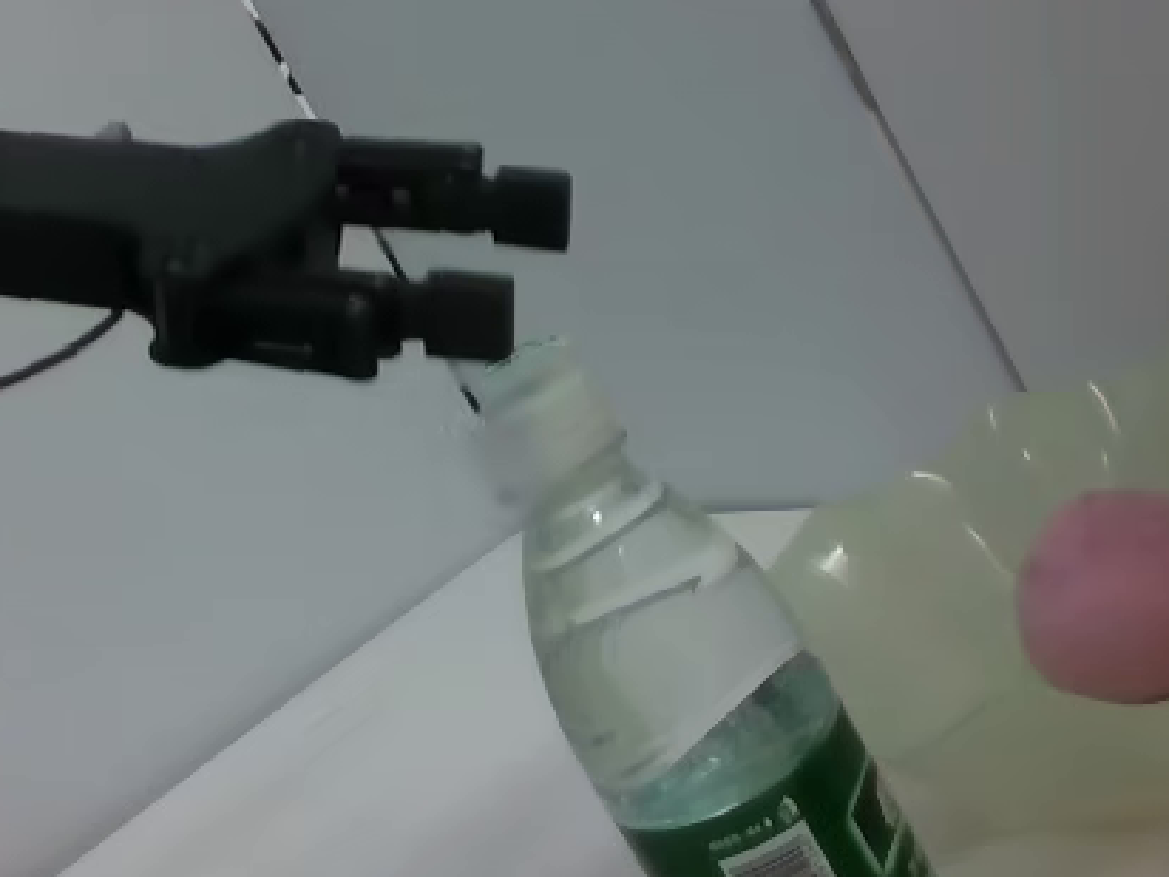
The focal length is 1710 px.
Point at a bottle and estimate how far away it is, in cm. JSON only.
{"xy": [713, 739], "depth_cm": 37.4}
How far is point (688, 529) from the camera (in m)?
0.39
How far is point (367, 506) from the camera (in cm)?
95.7
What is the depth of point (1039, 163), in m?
0.57
